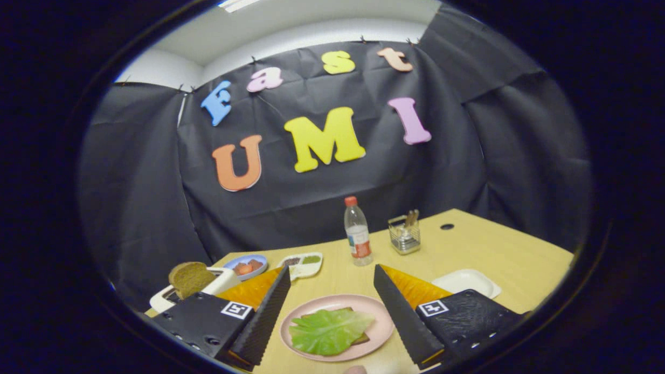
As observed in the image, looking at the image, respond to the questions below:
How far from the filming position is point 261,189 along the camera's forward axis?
2.725 ft

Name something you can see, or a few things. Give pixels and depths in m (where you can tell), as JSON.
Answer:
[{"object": "white toaster", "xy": [162, 301]}, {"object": "pink plate", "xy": [378, 320]}, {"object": "leafy greens", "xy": [329, 331]}, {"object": "little metal holder", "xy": [404, 236], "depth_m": 0.446}, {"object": "brown slice", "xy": [189, 277]}, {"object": "clear plastic bottle", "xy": [358, 234]}]

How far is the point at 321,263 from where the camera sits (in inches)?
20.68

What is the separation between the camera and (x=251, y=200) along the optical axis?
2.713ft

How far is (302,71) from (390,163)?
82.7cm

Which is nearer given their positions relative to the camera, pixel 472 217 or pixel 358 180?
pixel 472 217

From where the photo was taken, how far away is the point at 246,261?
0.589 meters

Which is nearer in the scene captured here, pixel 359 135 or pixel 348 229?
pixel 348 229

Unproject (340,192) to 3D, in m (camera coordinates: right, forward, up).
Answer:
(0.040, 0.833, -0.031)

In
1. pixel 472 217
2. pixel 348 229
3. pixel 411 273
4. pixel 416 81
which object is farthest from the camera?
pixel 416 81

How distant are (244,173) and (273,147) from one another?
0.220 metres

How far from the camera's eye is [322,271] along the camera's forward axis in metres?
0.466

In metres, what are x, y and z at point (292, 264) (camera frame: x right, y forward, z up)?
(-0.137, 0.528, -0.302)

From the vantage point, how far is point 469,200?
76.8 cm

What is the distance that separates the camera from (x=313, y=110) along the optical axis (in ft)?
2.716

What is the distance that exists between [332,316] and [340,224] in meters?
0.615

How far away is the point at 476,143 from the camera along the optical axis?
72.1 centimetres

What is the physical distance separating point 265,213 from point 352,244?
544mm
